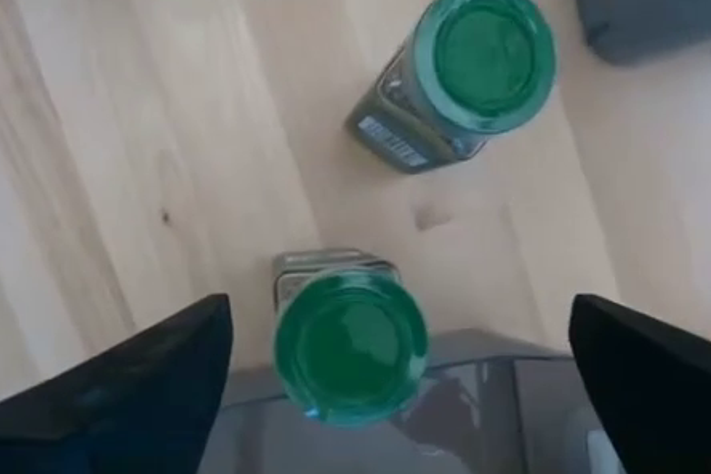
Q: Does the direction the gripper faces take it within 1 in of the green-lidded jar near (463, 82)? Yes or no?
A: no
